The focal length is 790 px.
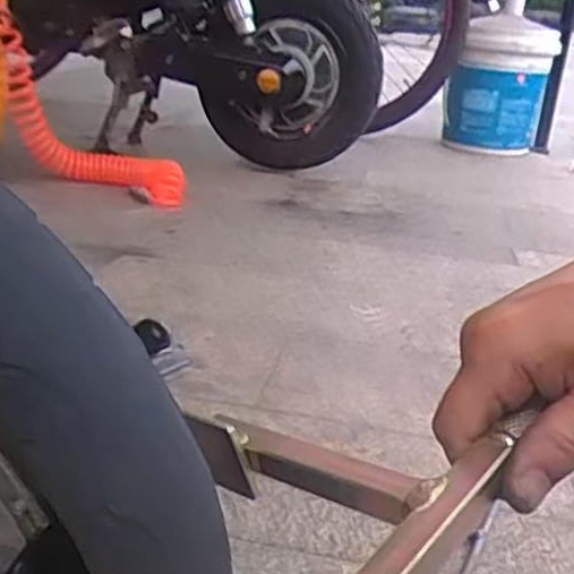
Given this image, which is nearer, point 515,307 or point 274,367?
point 515,307

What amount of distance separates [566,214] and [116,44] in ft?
3.012

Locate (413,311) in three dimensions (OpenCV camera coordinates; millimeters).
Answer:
(164, 33, 1030)

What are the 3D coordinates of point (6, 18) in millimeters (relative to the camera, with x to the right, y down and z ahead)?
(-445, -424, 1269)

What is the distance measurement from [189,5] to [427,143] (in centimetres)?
74.6

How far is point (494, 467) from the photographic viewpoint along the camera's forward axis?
0.286 meters

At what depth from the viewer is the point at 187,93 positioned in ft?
6.154

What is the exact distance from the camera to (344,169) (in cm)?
165.4

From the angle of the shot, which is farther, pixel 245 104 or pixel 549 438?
pixel 245 104

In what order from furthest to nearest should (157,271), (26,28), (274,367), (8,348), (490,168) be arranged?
(490,168) → (26,28) → (157,271) → (274,367) → (8,348)

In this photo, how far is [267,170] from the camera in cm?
161.8

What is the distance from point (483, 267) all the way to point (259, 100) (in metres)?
0.557

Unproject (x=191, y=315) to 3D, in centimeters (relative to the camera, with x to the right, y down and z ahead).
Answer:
(-11.4, 3.4, 94.4)

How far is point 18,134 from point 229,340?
2.131 ft

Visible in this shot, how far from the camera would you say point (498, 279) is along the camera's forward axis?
119.5cm

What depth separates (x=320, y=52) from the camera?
4.947 feet

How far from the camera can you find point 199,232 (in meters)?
1.230

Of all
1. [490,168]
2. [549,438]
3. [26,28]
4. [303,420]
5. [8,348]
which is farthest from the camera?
[490,168]

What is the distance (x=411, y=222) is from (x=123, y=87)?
62.7 cm

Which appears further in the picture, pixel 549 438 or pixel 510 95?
pixel 510 95

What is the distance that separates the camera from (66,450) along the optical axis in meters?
0.260

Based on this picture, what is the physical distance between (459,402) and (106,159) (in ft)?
3.856

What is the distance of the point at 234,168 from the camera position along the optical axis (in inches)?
63.11
